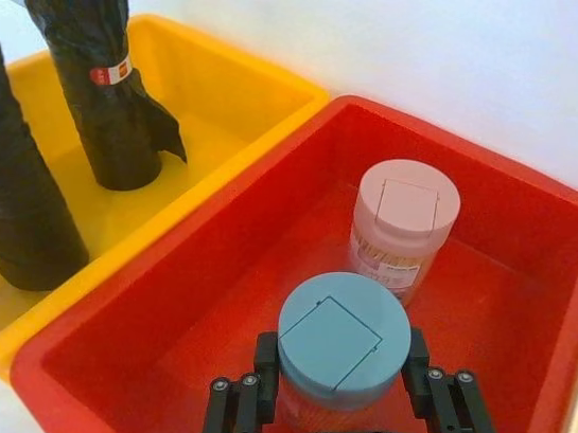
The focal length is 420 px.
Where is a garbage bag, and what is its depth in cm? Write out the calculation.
Position in the image: (124, 126)
Edges: (66, 100), (138, 71)
Apparent span = √((138 - 66)² + (100 - 71)²) = 78 px
True span ≈ 4.5 cm
Distance from the camera = focal length × true span / apparent span = 420 × 4.5 / 78 = 24.2 cm
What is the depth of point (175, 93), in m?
0.35
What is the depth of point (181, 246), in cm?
19.0
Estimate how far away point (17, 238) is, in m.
0.20
